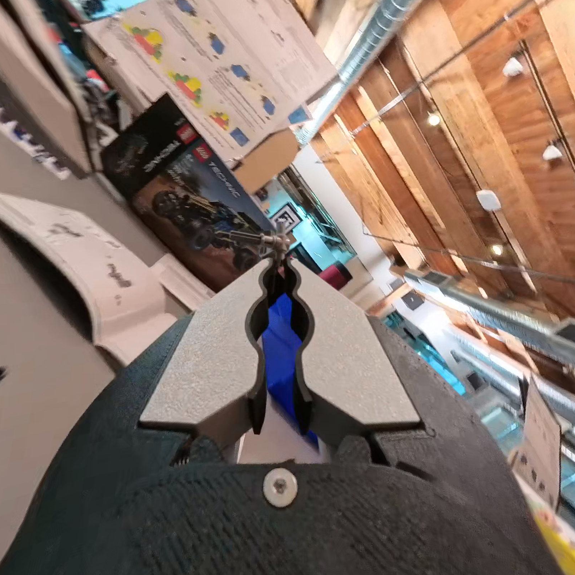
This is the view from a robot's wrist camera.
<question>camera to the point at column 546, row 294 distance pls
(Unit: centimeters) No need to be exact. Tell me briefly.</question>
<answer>Looking through the camera, the point at column 546, row 294 is about 381 cm away.</answer>
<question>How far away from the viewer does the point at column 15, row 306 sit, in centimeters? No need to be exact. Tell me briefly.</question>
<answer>In this image, the depth of the point at column 15, row 306 is roughly 15 cm.</answer>
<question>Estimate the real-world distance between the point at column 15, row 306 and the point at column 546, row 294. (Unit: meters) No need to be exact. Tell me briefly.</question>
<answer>Straight-line distance, the point at column 15, row 306 to the point at column 546, row 294: 5.03 m.</answer>
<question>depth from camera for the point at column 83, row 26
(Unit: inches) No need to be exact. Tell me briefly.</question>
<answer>Looking through the camera, the point at column 83, row 26 is about 16 in away.</answer>
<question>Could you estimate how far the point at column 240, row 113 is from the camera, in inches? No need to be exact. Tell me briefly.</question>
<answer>The distance between the lens and the point at column 240, row 113 is 21 in.</answer>
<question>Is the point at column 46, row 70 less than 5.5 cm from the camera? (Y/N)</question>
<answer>N.</answer>
